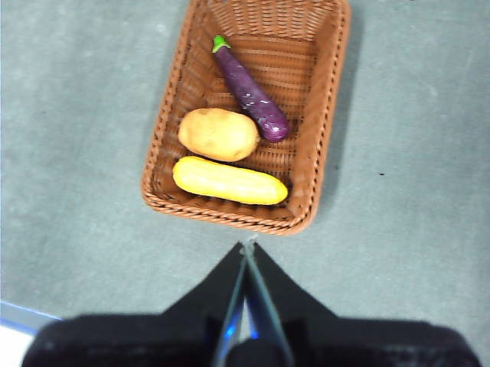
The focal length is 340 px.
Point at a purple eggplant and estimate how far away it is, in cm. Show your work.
Position in the image: (257, 105)
Endpoints: (235, 97), (256, 83)
Span in the image = √((256 - 235)² + (97 - 83)²) = 25 px
Physical span ≈ 2.9 cm
Depth = focal length × physical span / span in the image = 340 × 2.9 / 25 = 39.4 cm
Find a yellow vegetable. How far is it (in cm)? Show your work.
Position in the image: (200, 176)
Endpoints: (173, 169), (286, 196)
Span in the image = √((286 - 173)² + (196 - 169)²) = 116 px
Physical span ≈ 12.9 cm
Depth = focal length × physical span / span in the image = 340 × 12.9 / 116 = 37.8 cm
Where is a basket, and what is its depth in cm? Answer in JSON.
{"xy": [289, 42], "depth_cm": 45.5}
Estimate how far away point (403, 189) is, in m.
0.406
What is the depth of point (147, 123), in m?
0.465
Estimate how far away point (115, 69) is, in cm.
49.0
